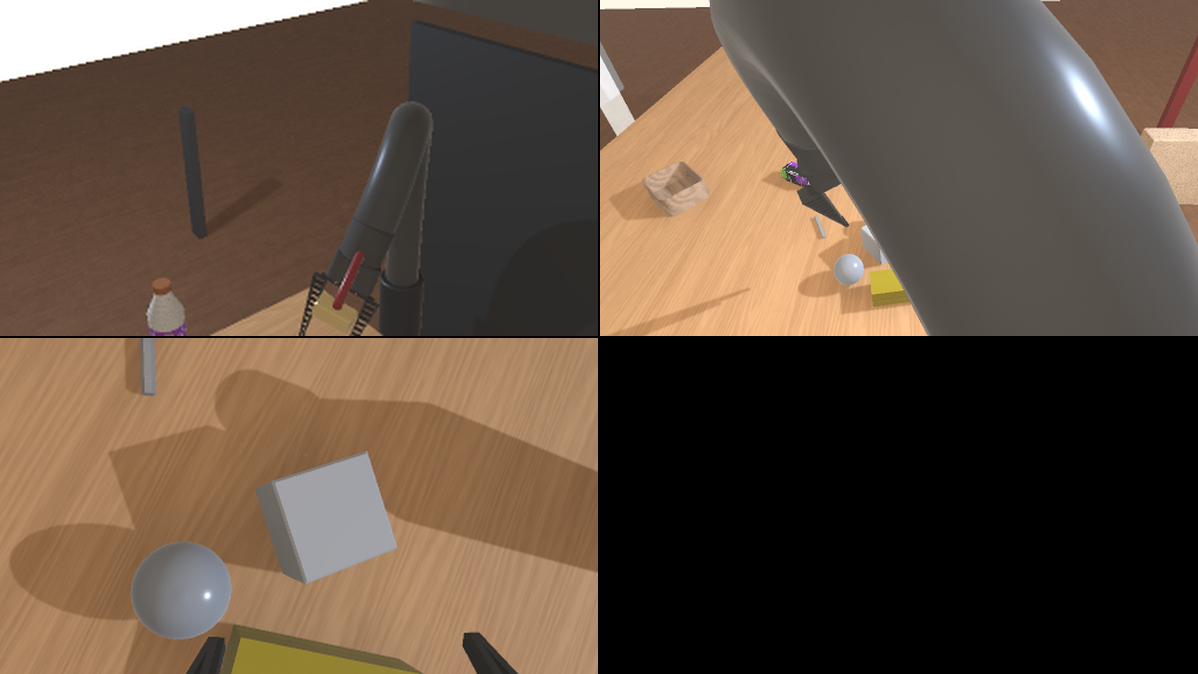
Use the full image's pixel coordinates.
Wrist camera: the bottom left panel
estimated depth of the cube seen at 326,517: 7.8 in.
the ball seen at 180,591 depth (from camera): 7.3 in.
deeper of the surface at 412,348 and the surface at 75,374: The surface at 412,348.
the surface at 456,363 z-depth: 10.6 in.
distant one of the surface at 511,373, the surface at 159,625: The surface at 511,373.
